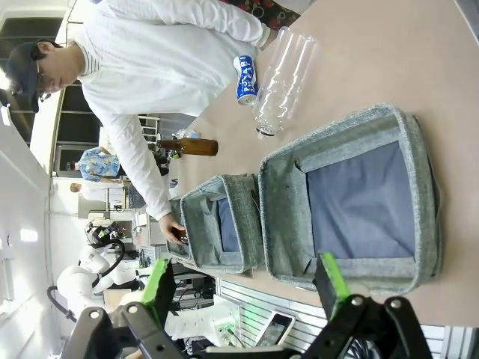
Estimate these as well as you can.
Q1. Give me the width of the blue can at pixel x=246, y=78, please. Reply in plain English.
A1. Best guess: 4.5 cm.

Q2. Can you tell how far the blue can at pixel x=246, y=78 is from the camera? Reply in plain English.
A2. The blue can at pixel x=246, y=78 sits about 63.5 cm away.

